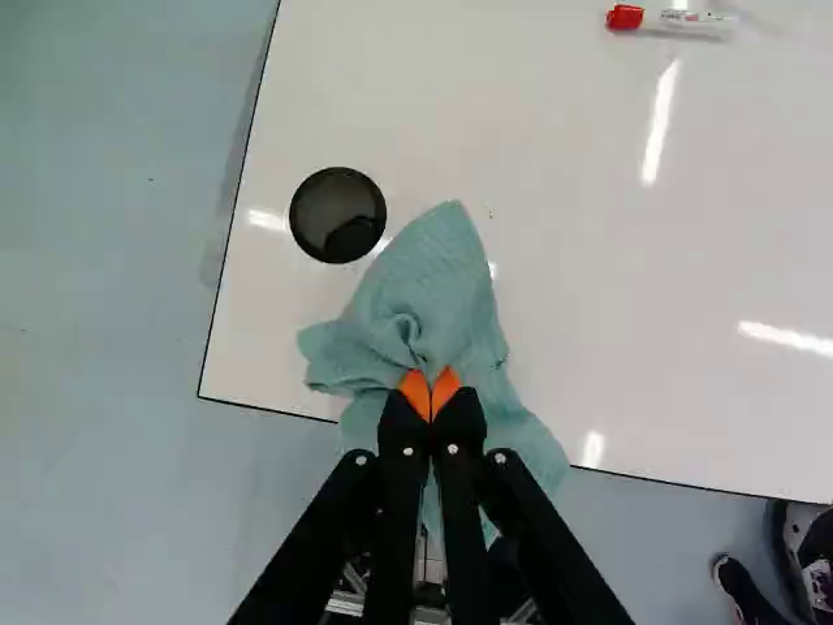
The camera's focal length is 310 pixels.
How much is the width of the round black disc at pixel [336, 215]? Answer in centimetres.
9.0
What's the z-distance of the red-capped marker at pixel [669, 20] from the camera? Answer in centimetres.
27.4
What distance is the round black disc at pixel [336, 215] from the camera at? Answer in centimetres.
28.9
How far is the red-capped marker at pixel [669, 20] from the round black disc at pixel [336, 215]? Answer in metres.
0.356
